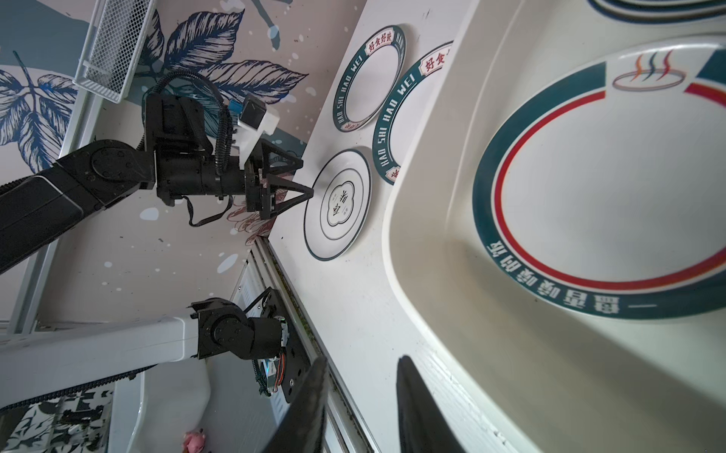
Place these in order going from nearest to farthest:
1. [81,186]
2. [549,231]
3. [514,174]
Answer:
[549,231] → [514,174] → [81,186]

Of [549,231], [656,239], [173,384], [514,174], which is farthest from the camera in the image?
[173,384]

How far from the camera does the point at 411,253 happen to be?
0.224 metres

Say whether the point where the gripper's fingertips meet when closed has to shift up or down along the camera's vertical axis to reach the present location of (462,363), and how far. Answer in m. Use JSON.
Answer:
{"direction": "down", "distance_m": 0.028}

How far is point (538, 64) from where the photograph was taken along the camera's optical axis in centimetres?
24.0

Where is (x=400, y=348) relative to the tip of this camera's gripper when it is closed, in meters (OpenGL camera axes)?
(0.044, -0.080, -0.188)

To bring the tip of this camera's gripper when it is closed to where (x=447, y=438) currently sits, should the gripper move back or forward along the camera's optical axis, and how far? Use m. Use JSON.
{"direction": "back", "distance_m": 0.034}

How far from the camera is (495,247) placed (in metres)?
0.222

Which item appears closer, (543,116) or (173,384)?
(543,116)

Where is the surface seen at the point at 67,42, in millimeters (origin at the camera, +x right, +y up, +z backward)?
(-481, 276, -416)

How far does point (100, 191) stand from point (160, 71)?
32.0 cm

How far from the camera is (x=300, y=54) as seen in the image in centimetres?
59.6

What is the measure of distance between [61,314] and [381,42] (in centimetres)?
83.9

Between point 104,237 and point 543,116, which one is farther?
point 104,237

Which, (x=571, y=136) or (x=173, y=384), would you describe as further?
(x=173, y=384)

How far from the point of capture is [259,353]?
0.415 metres

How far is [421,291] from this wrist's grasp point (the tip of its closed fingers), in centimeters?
11.8

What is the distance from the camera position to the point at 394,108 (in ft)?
1.252

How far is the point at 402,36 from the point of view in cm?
39.8

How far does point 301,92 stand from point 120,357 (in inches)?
22.60

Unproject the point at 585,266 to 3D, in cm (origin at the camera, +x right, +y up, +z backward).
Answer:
(16.2, -3.0, -18.4)

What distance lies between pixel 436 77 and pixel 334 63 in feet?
1.298

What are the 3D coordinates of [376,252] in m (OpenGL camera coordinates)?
(0.020, -0.038, -0.348)

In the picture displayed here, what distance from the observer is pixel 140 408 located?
524 millimetres

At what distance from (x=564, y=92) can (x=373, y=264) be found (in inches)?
10.07

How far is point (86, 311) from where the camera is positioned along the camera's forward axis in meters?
0.566

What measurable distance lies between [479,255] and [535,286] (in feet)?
0.188
